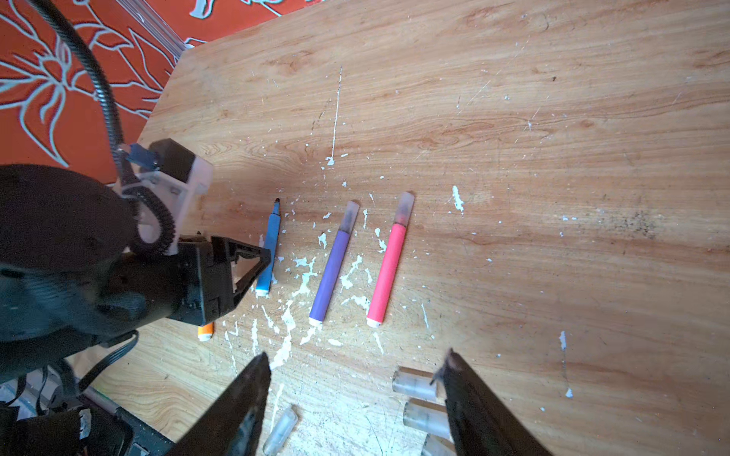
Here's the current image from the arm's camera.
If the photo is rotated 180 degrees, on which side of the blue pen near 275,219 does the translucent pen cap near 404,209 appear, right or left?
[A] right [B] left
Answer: B
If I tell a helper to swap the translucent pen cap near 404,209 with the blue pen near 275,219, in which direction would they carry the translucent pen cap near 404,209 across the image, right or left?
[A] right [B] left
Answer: B
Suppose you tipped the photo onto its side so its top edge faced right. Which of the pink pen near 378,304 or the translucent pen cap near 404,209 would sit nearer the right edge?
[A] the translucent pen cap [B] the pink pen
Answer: A
